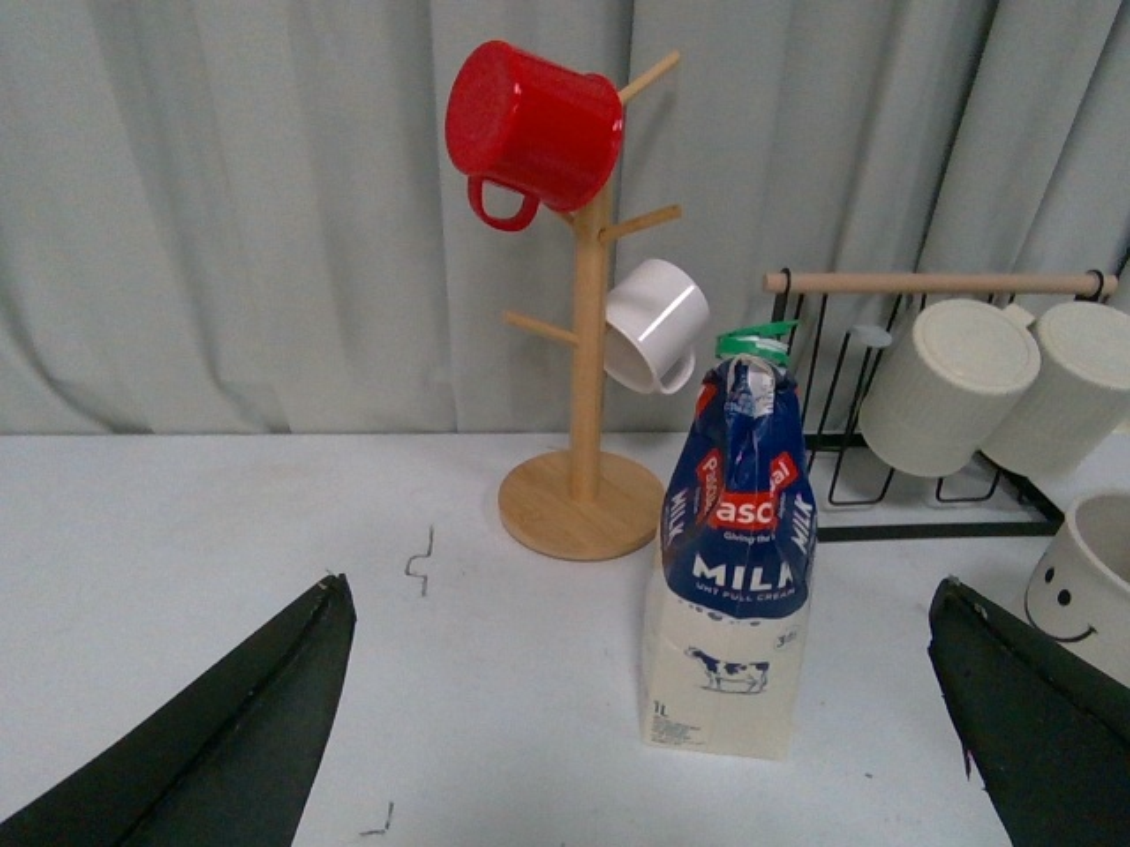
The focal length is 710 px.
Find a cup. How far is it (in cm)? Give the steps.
Location: (535, 127)
Edges: (445, 117), (609, 172)
Apparent size = sqrt((609 - 445)^2 + (172 - 117)^2) = 173 px
Actual size: about 9.1 cm
Depth = focal length * actual size / apparent size = 710 * 9.1 / 173 = 37.3 cm
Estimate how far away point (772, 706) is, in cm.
33.0
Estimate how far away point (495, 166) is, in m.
0.352
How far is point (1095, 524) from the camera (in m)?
0.382
